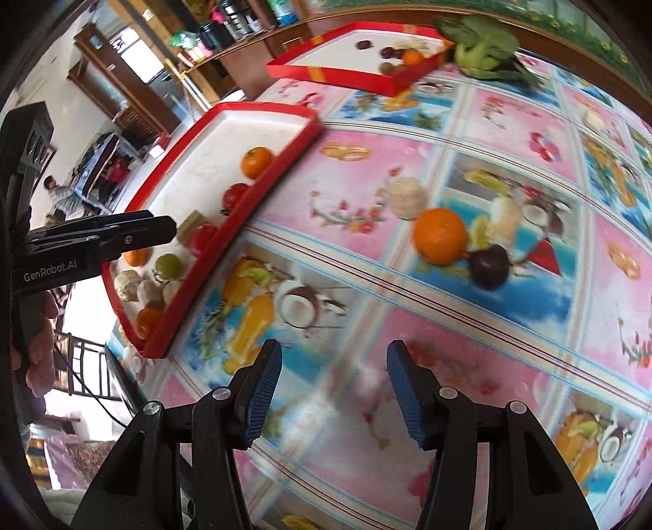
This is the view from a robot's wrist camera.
Given the dark plum near x=489, y=265 and the patterned tablecloth near x=509, y=135, return the one closer to the camera.
Answer:
The dark plum
Which of the two, the point at x=241, y=164 or the point at x=230, y=94, is further from the camera?
Answer:
The point at x=230, y=94
Tell me the distance from the viewpoint to the point at x=296, y=309.
Answer:
17.6cm
Guess how far the point at x=406, y=389 is from the lens.
Answer:
8.6cm
how far away is the point at x=460, y=103 from the camera in this shot
Answer:
20.1cm
So is the point at x=161, y=126 further from the camera than 390cm, would you say? True or false?
Answer:
False
